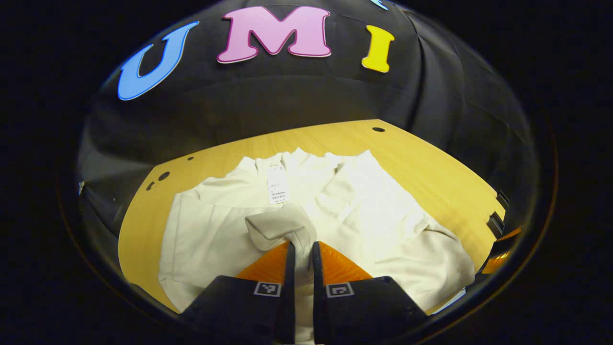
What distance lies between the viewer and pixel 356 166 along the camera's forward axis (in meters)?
0.285

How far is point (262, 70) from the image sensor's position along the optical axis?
325mm

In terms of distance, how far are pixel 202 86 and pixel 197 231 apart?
41.9 centimetres

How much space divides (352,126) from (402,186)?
38.5 cm

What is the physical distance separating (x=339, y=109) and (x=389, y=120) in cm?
31.9

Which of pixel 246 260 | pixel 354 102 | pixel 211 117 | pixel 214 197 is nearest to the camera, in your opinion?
pixel 246 260

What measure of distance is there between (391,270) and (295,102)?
1.753ft

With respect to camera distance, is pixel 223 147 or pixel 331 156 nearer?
pixel 331 156

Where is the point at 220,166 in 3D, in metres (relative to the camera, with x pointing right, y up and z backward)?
(-0.232, 0.027, -0.369)

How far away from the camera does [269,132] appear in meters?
0.525

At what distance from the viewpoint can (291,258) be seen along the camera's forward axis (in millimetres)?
108

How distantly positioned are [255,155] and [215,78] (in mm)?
295

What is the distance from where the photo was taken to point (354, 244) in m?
0.167

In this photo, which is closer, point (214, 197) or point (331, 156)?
point (214, 197)

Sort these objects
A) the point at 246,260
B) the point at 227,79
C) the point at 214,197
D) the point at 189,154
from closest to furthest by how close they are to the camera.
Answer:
the point at 246,260 < the point at 214,197 < the point at 227,79 < the point at 189,154

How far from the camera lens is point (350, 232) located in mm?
183

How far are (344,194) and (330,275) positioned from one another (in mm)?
165

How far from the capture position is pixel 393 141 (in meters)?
0.448

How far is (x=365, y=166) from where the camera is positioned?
0.292 meters

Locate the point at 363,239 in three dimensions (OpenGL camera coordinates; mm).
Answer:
(73, -92, -171)

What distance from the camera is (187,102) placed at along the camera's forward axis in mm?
299

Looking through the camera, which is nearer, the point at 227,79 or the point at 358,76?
the point at 227,79

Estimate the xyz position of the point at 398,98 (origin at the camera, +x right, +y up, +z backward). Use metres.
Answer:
(0.438, 0.417, -0.543)
